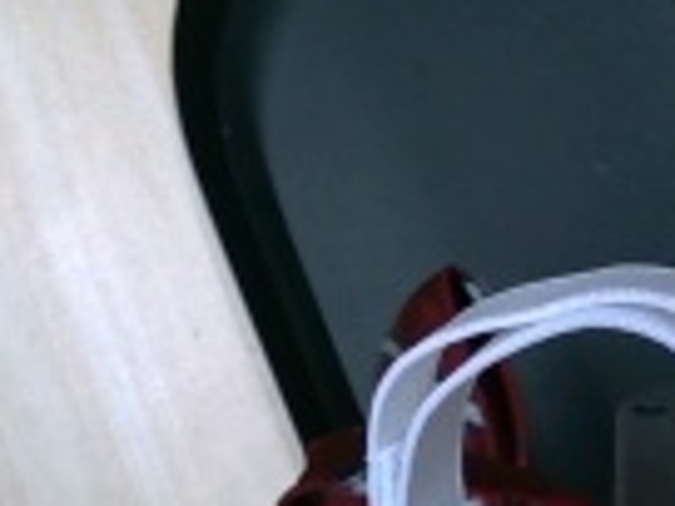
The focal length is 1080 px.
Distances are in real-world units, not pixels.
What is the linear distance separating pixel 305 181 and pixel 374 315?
0.04 m

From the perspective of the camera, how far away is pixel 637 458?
8.7 centimetres

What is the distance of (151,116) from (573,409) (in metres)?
0.15

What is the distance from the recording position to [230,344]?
0.33 m

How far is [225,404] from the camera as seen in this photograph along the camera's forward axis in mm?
328

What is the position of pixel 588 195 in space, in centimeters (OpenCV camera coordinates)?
(7.2, -1.7, 30.8)

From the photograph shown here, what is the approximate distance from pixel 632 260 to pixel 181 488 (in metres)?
0.15

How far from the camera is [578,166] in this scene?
1.017 ft

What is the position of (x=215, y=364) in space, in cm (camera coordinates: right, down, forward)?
(-3.3, 3.3, 33.1)

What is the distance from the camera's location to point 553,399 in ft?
0.99

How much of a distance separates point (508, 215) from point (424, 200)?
0.03 meters

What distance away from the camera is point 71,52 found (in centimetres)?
35.4

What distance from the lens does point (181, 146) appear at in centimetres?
34.2

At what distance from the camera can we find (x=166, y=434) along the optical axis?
33.1cm

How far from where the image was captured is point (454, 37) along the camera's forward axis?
324mm

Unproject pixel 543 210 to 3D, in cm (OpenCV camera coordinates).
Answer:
(5.9, -1.3, 31.1)
